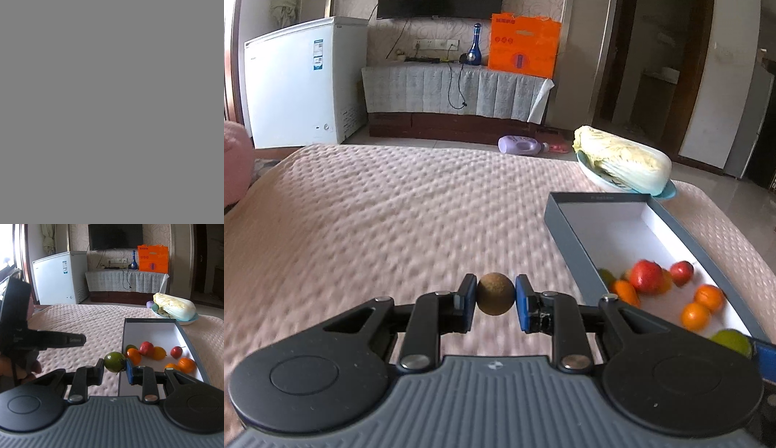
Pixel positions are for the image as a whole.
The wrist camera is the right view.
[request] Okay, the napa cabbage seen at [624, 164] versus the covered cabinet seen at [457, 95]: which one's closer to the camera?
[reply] napa cabbage
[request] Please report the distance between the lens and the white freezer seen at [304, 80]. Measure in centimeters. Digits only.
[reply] 117.0
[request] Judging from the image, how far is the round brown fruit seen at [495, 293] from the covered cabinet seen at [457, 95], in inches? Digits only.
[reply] 64.9
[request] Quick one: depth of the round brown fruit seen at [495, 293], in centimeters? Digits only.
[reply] 13.6
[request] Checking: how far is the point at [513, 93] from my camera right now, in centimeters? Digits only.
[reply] 154.1
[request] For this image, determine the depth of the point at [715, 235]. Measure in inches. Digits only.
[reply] 15.0
